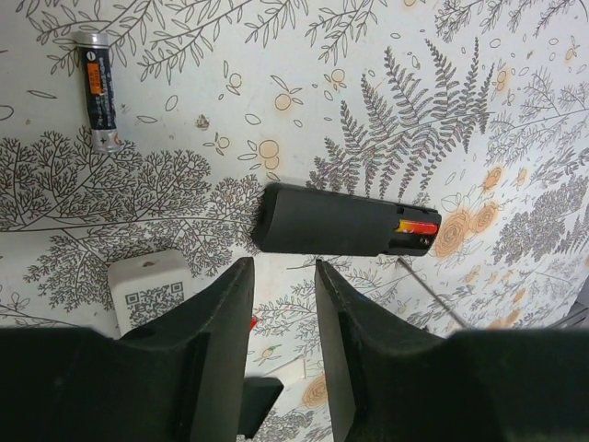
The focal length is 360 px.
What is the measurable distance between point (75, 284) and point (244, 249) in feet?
0.276

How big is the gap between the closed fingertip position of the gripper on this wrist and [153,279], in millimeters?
60

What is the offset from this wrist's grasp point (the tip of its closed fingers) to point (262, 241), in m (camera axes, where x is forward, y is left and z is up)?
(0.045, 0.012, 0.009)

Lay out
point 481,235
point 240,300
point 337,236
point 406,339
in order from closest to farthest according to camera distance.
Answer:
point 406,339, point 240,300, point 337,236, point 481,235

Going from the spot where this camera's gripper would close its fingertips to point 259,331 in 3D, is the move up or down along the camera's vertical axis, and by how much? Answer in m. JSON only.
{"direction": "down", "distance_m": 0.053}

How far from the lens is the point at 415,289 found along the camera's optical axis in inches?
12.30

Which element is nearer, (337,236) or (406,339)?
(406,339)

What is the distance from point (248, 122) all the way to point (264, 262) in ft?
0.275

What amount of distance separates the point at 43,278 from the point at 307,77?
15.3 cm

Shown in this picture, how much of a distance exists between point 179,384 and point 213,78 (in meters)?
0.137

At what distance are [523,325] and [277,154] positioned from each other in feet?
1.583

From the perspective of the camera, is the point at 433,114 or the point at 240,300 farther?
the point at 433,114

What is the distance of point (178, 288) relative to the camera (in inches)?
6.65

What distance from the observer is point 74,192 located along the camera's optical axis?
149 millimetres

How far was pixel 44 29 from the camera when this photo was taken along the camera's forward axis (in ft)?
0.401

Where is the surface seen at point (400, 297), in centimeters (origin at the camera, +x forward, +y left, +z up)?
(30.7, -9.7, -6.3)

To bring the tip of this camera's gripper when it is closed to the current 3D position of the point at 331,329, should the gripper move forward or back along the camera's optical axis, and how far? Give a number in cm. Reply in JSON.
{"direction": "back", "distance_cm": 6.0}

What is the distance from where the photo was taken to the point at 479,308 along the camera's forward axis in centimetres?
39.6

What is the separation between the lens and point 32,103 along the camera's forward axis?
5.09 inches

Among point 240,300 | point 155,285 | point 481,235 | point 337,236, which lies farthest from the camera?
point 481,235

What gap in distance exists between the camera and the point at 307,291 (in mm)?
246

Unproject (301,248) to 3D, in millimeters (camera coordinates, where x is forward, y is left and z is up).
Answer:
(208, -8, -14)

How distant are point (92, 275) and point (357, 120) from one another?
15.9 cm

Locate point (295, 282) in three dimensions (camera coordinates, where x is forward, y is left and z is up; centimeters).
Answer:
(23.6, -0.6, -3.8)

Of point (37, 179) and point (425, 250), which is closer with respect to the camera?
point (37, 179)

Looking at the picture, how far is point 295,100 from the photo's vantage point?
0.589ft

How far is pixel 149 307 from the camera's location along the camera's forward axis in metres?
0.166
